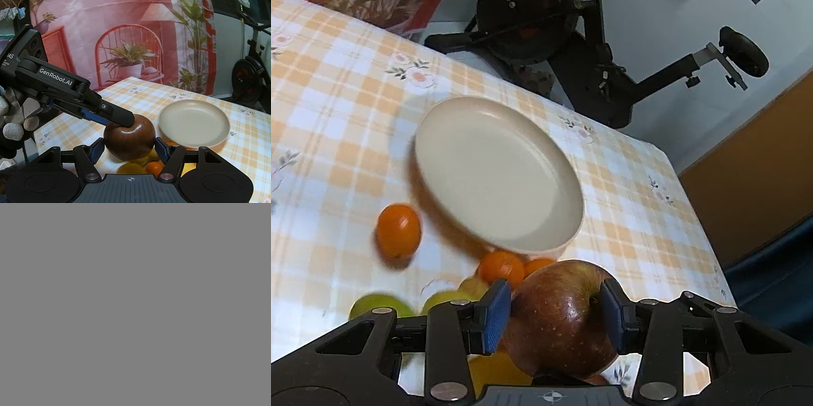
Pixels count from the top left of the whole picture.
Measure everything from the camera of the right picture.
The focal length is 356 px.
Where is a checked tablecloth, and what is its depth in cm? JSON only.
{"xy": [276, 119], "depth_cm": 23.3}
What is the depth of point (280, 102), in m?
0.243
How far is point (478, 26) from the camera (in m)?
1.377
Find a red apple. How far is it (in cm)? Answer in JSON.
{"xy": [561, 321], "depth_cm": 14.2}
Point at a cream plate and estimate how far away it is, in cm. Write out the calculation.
Location: (447, 129)
Endpoints: (422, 119), (576, 234)
Size in pixels = √((576 − 422)² + (234 − 119)²) = 192 px
Real size ≈ 19.0 cm
Depth = focal length × real size ÷ size in pixels = 356 × 19.0 ÷ 192 = 35.2 cm
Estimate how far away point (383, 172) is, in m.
0.284
